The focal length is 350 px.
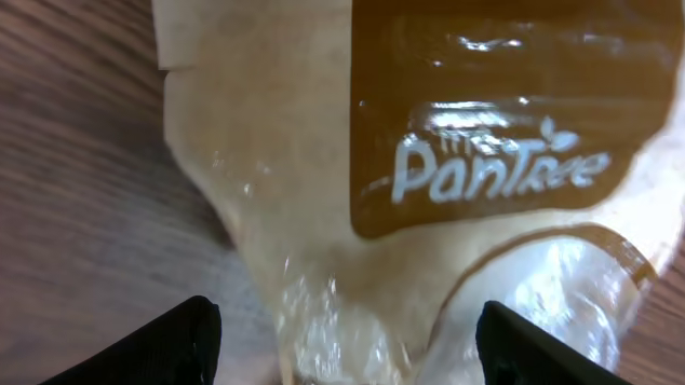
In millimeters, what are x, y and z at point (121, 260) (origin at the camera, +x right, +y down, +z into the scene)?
(-68, 21, 107)

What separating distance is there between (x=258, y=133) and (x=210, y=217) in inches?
1.30

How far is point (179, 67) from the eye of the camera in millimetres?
85

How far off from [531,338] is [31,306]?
144 millimetres

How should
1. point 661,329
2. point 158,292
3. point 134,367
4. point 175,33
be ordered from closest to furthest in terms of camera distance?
point 134,367 < point 175,33 < point 158,292 < point 661,329

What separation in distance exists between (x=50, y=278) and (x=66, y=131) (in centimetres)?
5.0

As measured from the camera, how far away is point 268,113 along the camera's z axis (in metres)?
0.086

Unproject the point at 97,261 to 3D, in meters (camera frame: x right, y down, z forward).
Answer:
(-0.075, 0.021, 0.107)

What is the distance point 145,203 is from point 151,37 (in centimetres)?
4.5

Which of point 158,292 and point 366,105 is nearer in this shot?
point 366,105

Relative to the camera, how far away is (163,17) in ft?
0.264

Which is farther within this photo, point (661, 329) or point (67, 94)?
point (661, 329)

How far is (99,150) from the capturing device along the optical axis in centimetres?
9.2

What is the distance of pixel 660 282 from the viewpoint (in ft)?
0.430

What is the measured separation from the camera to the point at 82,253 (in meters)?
0.105

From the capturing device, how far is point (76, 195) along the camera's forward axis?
0.319ft

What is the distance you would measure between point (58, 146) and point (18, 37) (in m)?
0.026

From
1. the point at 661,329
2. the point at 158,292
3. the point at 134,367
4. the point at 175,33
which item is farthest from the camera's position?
the point at 661,329

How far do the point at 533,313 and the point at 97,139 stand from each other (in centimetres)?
13.3

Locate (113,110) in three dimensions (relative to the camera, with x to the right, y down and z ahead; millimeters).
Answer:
(-58, -21, 88)

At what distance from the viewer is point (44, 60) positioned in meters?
0.082

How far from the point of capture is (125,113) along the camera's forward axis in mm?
89

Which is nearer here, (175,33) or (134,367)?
(134,367)
